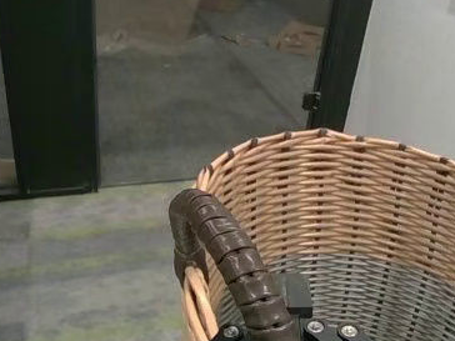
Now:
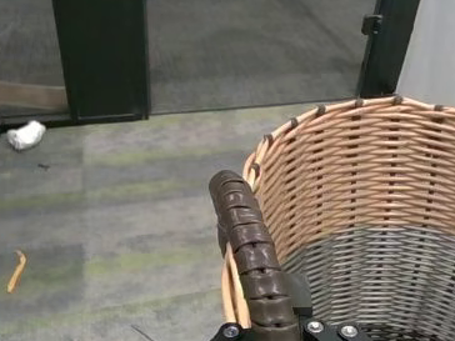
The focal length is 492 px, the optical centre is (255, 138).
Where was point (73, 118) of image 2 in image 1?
[21, 191]
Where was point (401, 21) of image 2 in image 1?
[339, 97]
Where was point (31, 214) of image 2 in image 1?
out of view
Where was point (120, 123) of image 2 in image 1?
[69, 195]
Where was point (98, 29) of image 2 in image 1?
[49, 107]
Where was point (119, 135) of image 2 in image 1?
[67, 208]
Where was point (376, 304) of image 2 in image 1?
out of view
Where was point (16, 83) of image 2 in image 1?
out of view
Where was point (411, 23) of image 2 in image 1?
[348, 98]
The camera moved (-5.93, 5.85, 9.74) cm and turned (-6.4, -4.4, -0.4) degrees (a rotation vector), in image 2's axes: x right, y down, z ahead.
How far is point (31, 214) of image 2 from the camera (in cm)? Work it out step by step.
In image 1: out of view, so can't triangulate
Depth: about 142.9 cm
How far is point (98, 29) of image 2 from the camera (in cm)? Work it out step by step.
In image 1: (49, 107)
Lens distortion: small
With the camera's turn undone = (49, 107) rotated by (6.4, 4.4, 0.4) degrees = (90, 52)
Parallax in y = 52 - 29 = 23 px
Pixels from centre = 52 - 138 = -86 px
Depth = (focal length * move down - pixels from centre * move ahead) / parallax = (492 * 5.85 - (-86) * 9.74) / 23 = (2878.2 - (-837.64)) / 23 = 3715.84 / 23 = 161.6 cm
